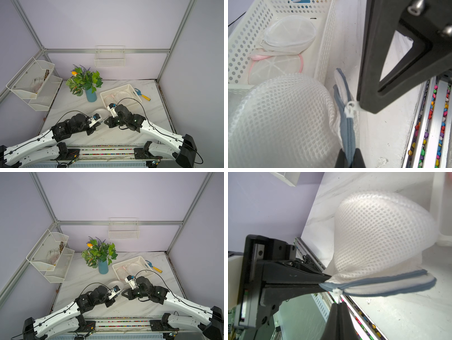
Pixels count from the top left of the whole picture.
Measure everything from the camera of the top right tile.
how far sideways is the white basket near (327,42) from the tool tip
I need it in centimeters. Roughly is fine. left 7cm
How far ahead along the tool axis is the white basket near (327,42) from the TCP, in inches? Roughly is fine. 11in
